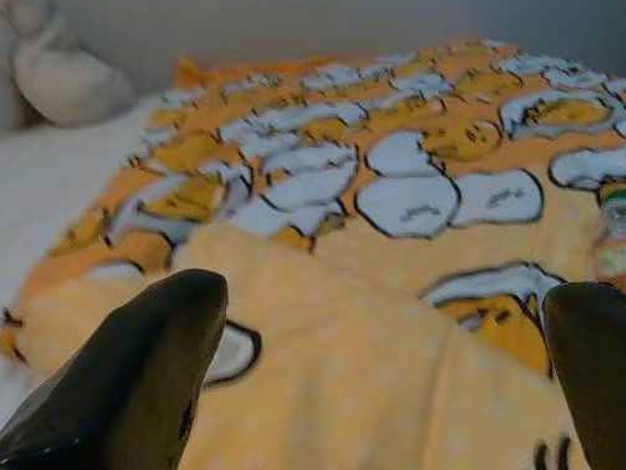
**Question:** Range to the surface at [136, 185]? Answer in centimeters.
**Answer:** 70.1

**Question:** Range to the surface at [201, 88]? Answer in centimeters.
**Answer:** 117.5

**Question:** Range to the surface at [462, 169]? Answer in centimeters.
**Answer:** 58.8

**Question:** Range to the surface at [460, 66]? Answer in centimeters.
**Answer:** 100.2

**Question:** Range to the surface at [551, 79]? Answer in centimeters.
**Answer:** 84.6

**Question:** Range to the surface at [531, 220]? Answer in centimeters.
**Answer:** 45.8

